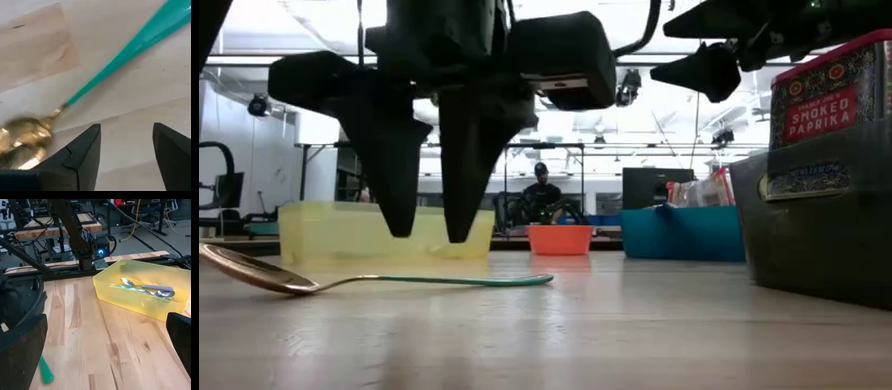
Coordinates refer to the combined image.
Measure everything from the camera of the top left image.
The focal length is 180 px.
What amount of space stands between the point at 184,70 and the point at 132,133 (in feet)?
0.193

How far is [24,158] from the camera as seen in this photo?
148mm

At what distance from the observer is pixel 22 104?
0.144 m

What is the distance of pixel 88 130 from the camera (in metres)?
0.093

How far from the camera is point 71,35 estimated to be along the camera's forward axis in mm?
123

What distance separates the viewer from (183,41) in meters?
0.114

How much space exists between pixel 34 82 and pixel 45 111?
0.075 feet

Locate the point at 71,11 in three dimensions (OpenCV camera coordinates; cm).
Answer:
(-1.5, -5.4, 11.9)

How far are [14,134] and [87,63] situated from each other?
8.3 centimetres

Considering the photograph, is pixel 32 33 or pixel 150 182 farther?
pixel 150 182

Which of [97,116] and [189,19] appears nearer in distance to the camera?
[189,19]

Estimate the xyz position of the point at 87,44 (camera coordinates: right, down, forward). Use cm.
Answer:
(-0.5, -3.4, 12.4)

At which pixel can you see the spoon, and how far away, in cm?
(117,62), 12.3 cm

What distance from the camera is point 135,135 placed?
0.138 meters

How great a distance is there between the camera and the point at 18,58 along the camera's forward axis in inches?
5.27

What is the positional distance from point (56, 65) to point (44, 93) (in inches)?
0.94

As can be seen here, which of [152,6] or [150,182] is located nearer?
[152,6]

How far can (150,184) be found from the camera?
149mm
